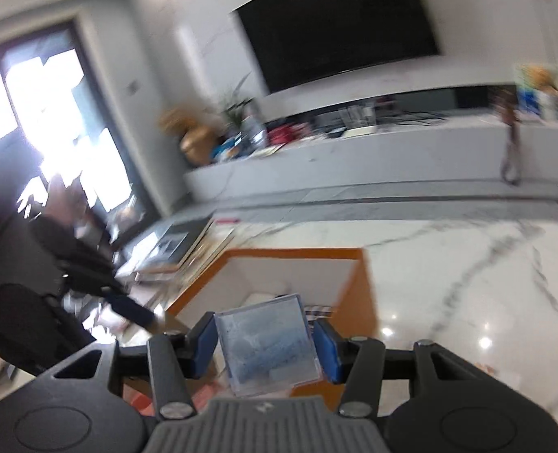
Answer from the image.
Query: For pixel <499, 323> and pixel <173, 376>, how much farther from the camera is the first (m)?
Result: about 0.22 metres
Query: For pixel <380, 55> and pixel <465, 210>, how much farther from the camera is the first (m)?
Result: about 0.25 metres
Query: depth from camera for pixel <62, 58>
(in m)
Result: about 1.99 metres
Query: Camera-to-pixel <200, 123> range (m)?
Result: about 2.47 metres
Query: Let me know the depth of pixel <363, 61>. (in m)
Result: about 1.53 metres
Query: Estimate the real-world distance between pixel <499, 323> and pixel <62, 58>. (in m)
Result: about 3.33 metres
